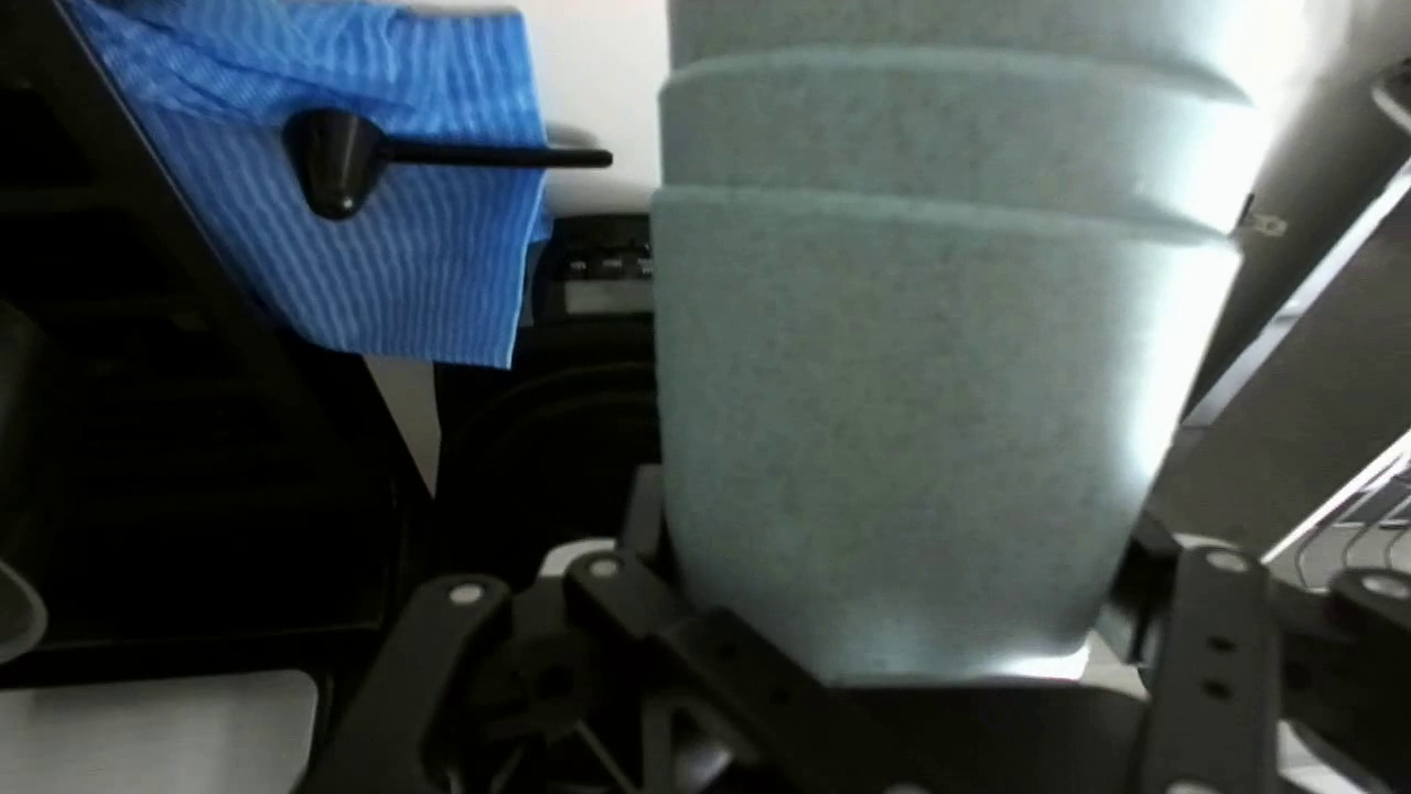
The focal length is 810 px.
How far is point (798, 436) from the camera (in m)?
0.10
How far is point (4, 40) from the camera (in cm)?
23.0
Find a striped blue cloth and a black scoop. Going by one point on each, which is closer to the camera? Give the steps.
Striped blue cloth: pixel (364, 277), depth ≈ 32.4 cm
Black scoop: pixel (336, 165), depth ≈ 26.7 cm
Depths: 26.7 < 32.4
Answer: black scoop
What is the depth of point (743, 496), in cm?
11.3
